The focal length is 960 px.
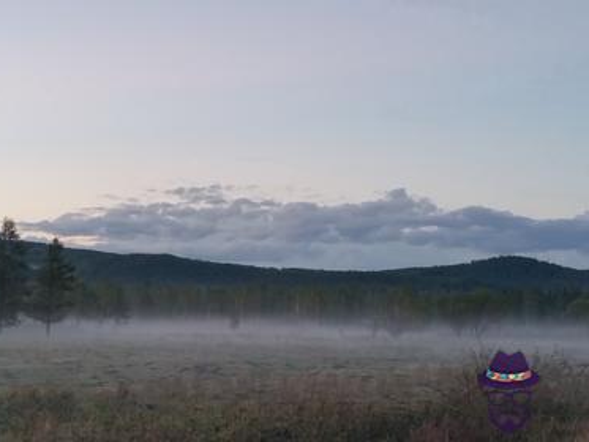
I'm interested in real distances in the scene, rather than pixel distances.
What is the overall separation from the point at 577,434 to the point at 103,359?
2873 centimetres

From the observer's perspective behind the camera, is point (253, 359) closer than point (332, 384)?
No

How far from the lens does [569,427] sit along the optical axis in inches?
781

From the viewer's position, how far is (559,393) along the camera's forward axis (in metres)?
23.1

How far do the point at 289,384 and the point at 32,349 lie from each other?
2916 cm

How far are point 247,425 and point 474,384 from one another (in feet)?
19.0

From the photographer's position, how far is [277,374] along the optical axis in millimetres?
34089

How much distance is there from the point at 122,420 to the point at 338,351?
42965 millimetres

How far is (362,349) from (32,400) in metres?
45.4

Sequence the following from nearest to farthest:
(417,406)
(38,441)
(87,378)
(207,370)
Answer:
(38,441) < (417,406) < (87,378) < (207,370)

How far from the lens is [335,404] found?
21.0 metres

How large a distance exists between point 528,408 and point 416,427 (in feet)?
7.97

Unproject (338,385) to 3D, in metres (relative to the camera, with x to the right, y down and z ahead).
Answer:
(1.21, 4.55, 26.64)

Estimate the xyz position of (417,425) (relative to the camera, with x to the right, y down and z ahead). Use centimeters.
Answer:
(259, 432, 2053)

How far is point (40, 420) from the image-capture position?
19.1 meters

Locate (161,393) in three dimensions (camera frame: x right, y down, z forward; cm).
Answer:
(-337, 440, 2432)

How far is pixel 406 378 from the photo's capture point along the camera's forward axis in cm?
3251

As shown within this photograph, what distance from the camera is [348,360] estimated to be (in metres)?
47.9

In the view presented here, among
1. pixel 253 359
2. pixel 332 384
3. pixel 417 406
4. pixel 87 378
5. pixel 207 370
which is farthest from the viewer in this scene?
pixel 253 359

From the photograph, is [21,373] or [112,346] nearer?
[21,373]

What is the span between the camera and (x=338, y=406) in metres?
21.0

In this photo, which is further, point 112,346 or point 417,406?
point 112,346

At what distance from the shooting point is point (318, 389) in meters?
25.0
